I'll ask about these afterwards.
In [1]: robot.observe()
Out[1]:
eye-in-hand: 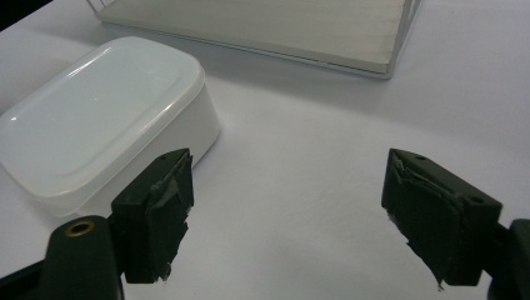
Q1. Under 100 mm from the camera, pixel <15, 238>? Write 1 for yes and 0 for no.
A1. 0

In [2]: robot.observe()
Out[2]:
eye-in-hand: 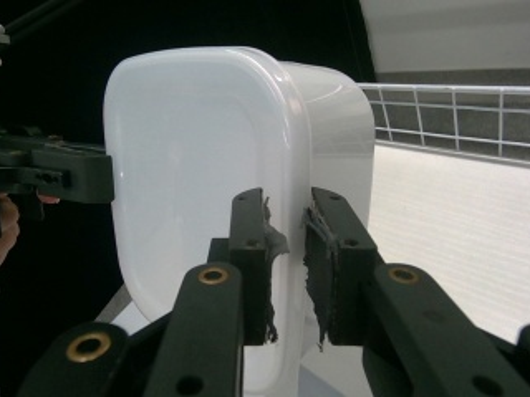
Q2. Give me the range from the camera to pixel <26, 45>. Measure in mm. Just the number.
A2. 820

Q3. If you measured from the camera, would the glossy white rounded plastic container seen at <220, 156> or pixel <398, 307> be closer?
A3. pixel <398, 307>

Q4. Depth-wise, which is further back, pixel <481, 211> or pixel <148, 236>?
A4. pixel <481, 211>

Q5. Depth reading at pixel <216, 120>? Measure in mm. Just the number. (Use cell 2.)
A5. 128

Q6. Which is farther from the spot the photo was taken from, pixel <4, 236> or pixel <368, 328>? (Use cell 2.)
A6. pixel <4, 236>

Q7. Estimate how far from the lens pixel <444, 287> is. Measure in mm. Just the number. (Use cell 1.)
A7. 138

